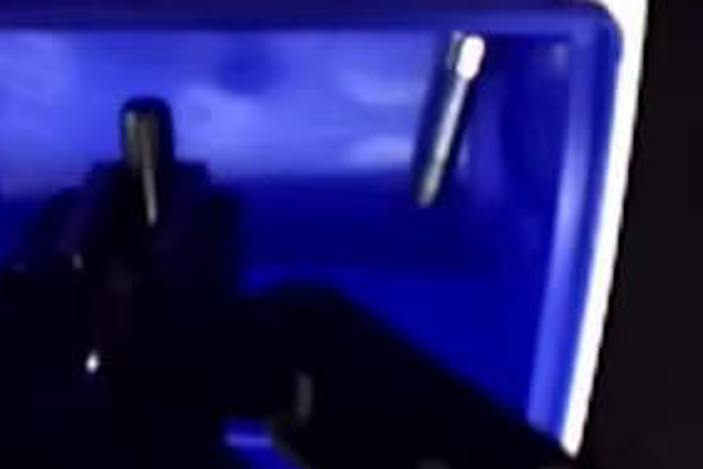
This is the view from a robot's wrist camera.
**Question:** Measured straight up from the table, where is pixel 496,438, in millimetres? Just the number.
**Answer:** 139

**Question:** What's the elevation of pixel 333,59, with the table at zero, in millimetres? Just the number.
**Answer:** 0

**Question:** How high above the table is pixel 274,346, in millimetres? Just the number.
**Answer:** 117

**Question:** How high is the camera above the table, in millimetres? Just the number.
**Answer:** 218

